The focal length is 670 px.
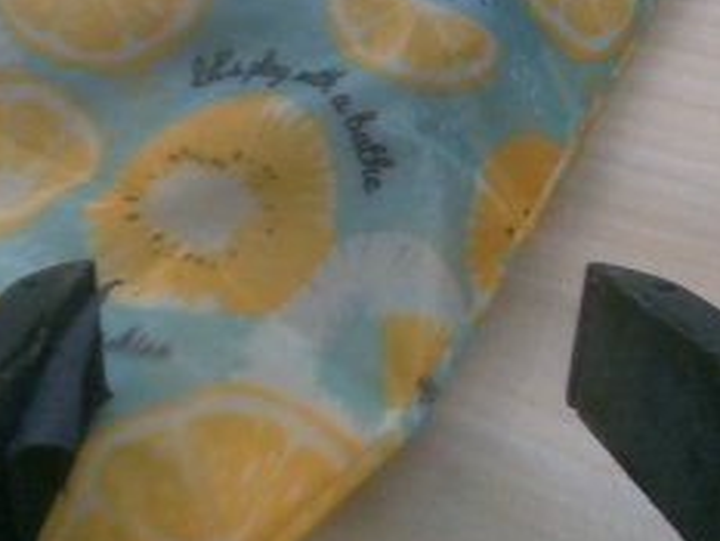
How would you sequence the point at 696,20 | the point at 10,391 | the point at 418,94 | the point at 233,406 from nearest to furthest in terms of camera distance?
the point at 10,391 → the point at 233,406 → the point at 418,94 → the point at 696,20

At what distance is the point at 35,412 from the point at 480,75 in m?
0.103

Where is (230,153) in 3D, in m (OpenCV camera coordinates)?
(-0.025, -0.022, 0.124)

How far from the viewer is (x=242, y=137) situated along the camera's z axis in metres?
0.124

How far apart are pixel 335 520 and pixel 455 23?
10.0cm

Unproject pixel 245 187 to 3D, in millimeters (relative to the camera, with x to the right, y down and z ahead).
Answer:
(-21, -16, 123)

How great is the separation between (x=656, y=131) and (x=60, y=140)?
14.5 centimetres

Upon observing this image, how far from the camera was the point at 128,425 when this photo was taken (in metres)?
0.085

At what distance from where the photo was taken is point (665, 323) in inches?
3.35

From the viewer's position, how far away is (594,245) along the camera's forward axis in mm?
163

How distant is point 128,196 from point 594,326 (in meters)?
0.085

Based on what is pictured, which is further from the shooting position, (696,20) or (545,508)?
(696,20)

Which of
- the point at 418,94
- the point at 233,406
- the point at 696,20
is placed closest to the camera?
the point at 233,406

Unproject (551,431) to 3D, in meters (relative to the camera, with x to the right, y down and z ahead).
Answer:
(0.038, 0.033, 0.143)

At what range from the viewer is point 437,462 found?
0.456ft

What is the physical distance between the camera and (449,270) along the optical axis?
0.124m

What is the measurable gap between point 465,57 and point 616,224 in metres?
0.060

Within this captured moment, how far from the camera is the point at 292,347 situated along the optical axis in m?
0.114

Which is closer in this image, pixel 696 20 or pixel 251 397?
pixel 251 397

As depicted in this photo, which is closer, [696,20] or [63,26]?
[63,26]

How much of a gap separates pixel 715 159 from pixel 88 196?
0.489 feet

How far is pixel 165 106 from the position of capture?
13.3cm

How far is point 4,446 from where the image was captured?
64 millimetres
